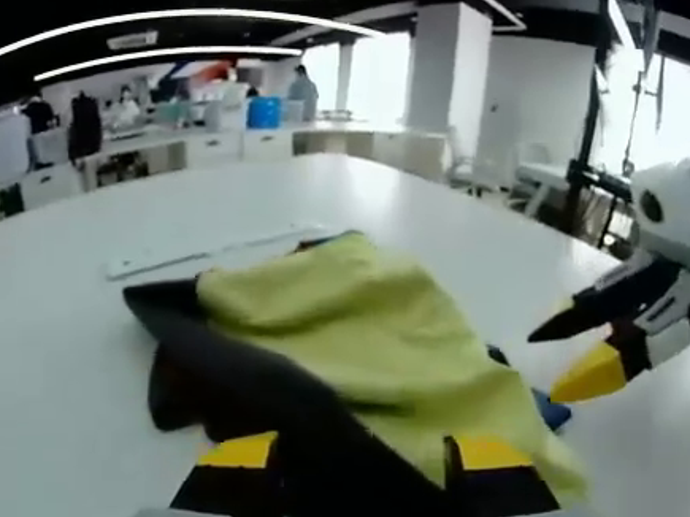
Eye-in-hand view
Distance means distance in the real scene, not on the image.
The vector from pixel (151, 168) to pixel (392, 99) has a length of 368.5 centimeters.
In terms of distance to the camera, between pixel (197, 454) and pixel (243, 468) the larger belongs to pixel (197, 454).
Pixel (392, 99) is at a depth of 485.0 centimeters.
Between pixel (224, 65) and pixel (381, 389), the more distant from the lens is pixel (224, 65).
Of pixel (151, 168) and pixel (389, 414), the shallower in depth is pixel (389, 414).
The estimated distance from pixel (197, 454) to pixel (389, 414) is 11.2 centimeters.
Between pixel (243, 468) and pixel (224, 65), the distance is 658.5 centimeters.
